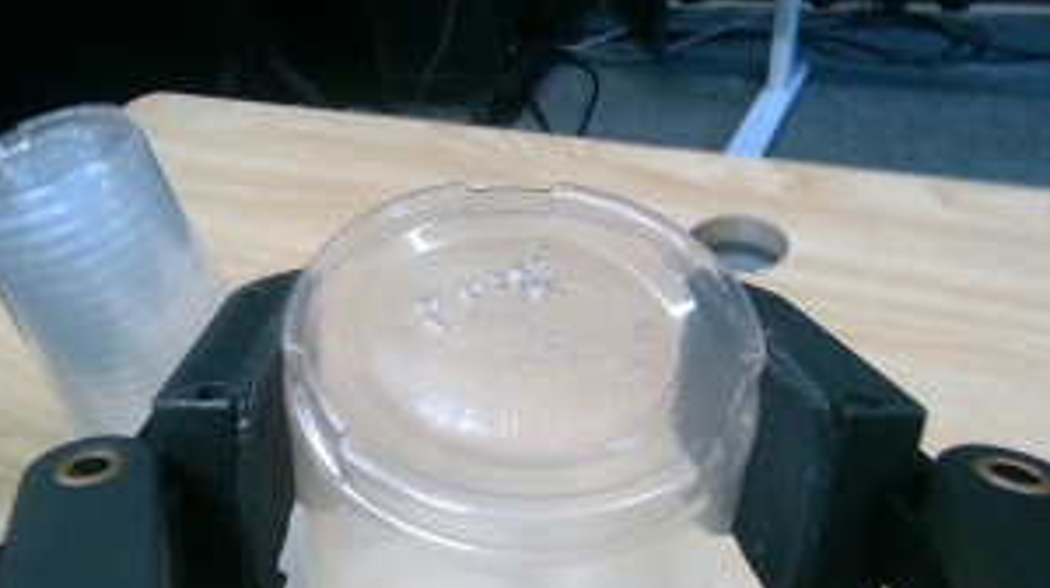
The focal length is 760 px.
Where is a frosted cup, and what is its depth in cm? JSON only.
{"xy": [523, 341], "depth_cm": 8.4}
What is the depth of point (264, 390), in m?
0.08
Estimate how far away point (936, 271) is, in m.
0.35
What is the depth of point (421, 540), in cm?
7.2
